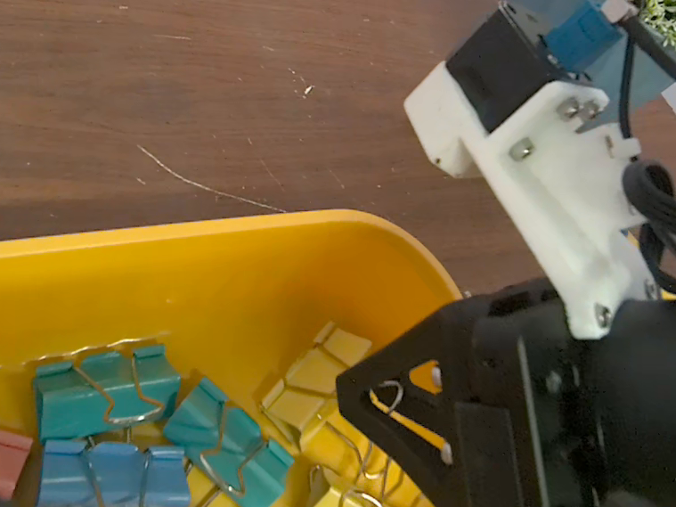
Input: What is the longest dimension of the teal binder clip at (243, 461)? Answer in metres. Digits only.
Output: 0.05
Input: How far away from the viewer does the teal binder clip at (243, 461) sit? Answer in metres. Digits only.
Output: 0.24
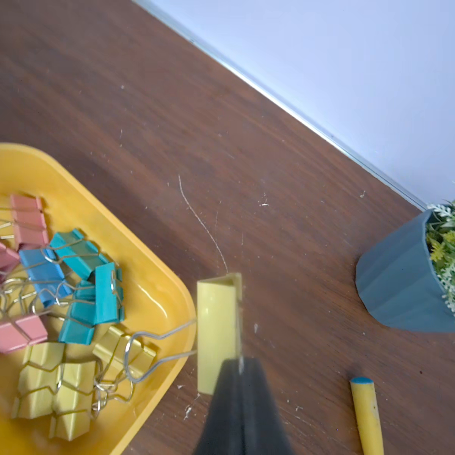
Input: How far away from the viewer does the teal binder clip at (77, 251) sit? Answer in metres. Digits only.
Output: 0.26
